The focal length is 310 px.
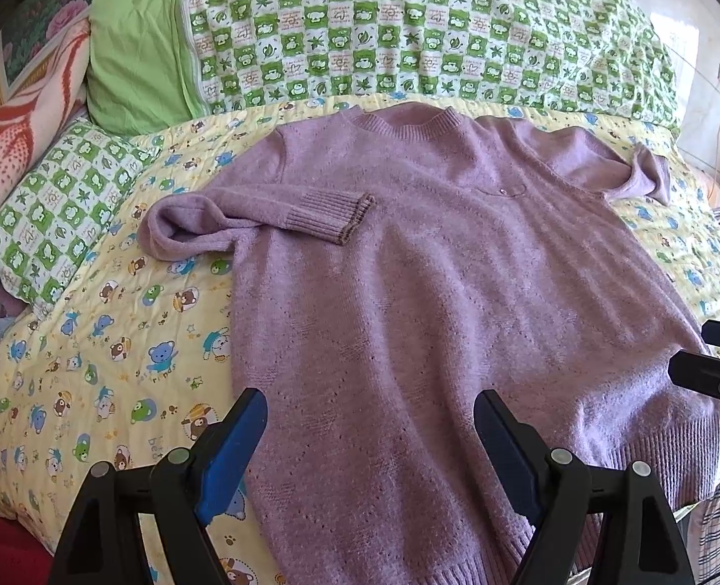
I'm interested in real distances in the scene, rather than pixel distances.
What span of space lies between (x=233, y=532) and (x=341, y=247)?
0.270 m

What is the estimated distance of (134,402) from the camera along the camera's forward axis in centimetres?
23.7

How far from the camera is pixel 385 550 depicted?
156mm

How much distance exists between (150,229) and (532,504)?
407 millimetres

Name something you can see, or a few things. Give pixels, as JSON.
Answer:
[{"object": "lilac knitted sweater", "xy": [427, 273]}, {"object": "green checked pillow", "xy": [60, 208]}, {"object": "green checked duvet", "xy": [427, 37]}, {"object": "yellow cartoon-print quilt", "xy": [100, 374]}, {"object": "red-patterned blanket", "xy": [20, 122]}]

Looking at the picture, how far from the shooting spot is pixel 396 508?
0.173 meters

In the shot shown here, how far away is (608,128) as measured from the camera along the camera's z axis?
0.385 m

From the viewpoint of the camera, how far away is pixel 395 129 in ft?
1.292

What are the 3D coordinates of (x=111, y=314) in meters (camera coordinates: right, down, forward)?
(-0.310, 0.022, 0.296)

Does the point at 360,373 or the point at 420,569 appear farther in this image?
the point at 360,373

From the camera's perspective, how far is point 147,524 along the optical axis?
0.532 feet

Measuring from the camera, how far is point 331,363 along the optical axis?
0.234m

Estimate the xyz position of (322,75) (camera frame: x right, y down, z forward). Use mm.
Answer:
(-61, -342, 400)

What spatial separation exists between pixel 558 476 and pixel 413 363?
0.175 metres

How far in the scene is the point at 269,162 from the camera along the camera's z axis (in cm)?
37.6

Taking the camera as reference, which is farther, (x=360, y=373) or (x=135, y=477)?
(x=360, y=373)

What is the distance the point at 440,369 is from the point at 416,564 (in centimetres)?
14.9

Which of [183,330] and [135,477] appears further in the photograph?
[183,330]
